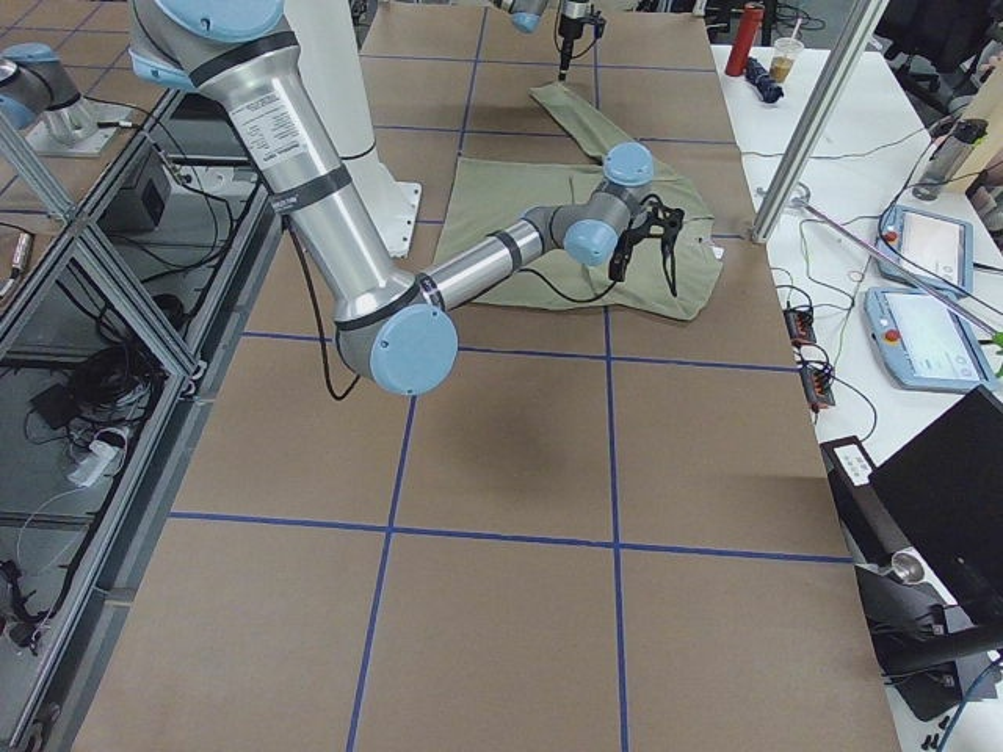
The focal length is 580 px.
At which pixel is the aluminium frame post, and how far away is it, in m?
(861, 24), 1.021 m
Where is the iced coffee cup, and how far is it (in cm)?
(782, 57), 203.7 cm
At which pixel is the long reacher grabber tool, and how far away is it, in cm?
(803, 195), 168.8 cm
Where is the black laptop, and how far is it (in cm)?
(933, 506), 89.7 cm
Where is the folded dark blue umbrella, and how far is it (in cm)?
(757, 74), 202.3 cm
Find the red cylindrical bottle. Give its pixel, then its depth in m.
(746, 35), 1.964 m
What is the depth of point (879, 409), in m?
1.279
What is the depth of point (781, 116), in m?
1.953
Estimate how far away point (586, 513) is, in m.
1.036
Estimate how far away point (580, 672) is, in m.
0.892
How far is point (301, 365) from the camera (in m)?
1.222
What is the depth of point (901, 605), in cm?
100.3
